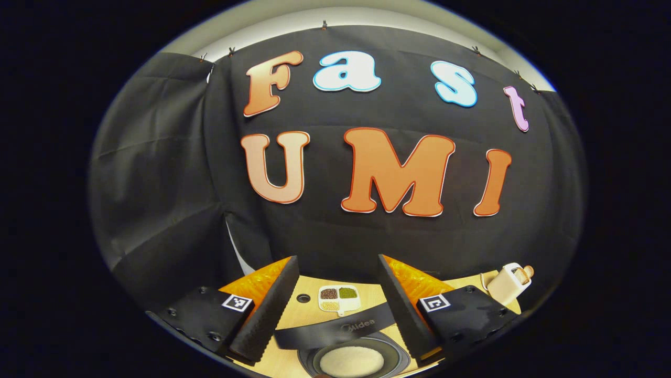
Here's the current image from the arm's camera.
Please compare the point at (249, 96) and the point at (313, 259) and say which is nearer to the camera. The point at (249, 96), by the look of it.
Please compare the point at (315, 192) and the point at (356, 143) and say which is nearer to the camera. The point at (356, 143), by the look of it.
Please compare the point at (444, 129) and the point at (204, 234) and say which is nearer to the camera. The point at (444, 129), by the look of it.
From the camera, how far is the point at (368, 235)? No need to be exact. The depth is 0.61 m.
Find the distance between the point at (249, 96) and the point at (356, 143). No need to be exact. Straight line: 0.52 m.
